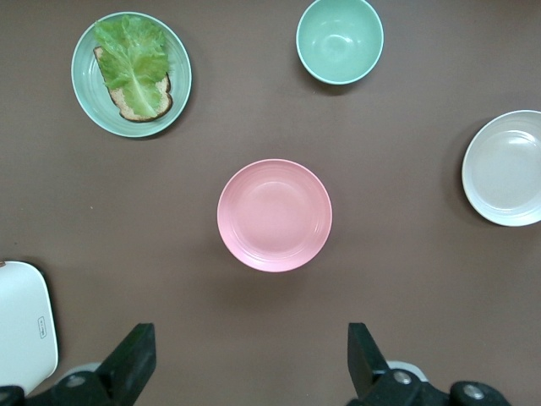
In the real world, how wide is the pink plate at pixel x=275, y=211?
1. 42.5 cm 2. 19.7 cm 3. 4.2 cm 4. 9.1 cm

2.

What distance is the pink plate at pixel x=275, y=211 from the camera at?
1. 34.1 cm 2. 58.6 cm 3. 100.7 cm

2.

